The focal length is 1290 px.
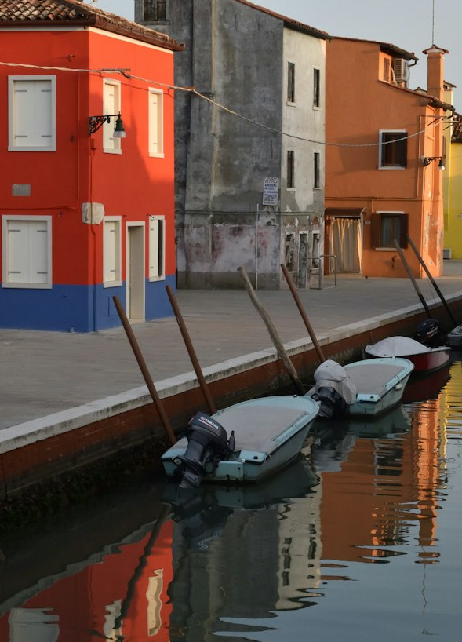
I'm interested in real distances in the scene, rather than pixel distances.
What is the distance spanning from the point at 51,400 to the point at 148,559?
3203mm

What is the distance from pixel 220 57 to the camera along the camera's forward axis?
3645 centimetres

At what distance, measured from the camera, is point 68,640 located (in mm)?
10840

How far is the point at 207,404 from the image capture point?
1818cm

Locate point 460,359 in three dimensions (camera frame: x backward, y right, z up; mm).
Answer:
(-31616, 5636, -932)

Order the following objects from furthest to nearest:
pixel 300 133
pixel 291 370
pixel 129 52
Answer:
pixel 300 133 → pixel 129 52 → pixel 291 370

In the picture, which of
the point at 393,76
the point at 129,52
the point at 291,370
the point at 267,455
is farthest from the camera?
the point at 393,76

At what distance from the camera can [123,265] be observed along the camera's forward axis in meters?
26.0

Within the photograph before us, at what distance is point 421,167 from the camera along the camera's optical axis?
4372 centimetres

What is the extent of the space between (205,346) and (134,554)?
29.5ft

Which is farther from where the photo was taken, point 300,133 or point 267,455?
point 300,133

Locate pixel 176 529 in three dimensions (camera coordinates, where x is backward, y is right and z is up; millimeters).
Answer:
(-14917, -629, -2388)

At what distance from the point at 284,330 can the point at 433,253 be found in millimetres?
21721

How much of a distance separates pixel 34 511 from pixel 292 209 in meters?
24.6

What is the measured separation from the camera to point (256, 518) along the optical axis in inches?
609

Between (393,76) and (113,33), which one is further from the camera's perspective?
(393,76)

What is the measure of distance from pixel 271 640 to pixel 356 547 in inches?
132

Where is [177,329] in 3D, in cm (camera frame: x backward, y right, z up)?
(-2577, -106, -16)

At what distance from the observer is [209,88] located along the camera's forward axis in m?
36.3

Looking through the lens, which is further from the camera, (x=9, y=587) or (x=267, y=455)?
(x=267, y=455)

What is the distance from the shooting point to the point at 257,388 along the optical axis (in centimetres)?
2097

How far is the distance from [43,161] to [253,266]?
13.1 metres

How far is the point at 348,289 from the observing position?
125 ft
